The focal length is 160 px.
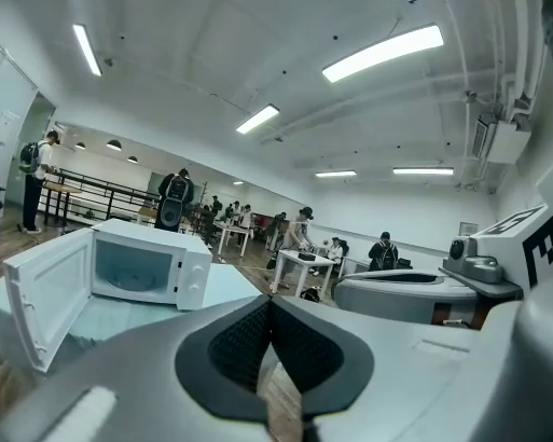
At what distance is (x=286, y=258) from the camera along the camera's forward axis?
2.835m

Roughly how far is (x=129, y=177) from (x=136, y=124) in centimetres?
164.4

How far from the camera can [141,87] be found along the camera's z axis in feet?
8.101

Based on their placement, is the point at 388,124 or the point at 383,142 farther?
the point at 383,142

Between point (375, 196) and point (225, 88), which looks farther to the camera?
point (375, 196)

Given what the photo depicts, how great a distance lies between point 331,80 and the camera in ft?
4.705

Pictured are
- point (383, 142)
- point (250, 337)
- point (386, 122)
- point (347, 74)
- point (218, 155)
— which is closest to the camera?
point (250, 337)

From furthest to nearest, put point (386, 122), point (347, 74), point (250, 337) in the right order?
point (386, 122)
point (347, 74)
point (250, 337)

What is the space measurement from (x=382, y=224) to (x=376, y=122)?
3.057 meters

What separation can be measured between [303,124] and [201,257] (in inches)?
152.95

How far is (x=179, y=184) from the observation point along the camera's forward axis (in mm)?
2349

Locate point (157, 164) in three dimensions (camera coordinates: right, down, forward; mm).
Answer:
(-3504, -1669, 4000)

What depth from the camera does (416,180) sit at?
3.836 m

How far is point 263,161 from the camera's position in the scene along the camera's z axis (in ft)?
16.291

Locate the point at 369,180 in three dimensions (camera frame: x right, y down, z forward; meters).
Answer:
(3.138, -1.354, 4.993)

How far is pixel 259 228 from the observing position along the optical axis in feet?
19.621

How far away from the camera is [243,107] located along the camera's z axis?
3322 mm

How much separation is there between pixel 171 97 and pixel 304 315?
495.3cm

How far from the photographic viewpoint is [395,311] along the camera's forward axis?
8.4cm

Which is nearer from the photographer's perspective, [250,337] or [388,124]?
[250,337]

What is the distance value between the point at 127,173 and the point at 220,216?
3.163 meters

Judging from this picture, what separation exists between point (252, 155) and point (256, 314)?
512.6 centimetres

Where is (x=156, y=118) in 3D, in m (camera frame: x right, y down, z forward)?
(-2.869, -2.476, 2.948)
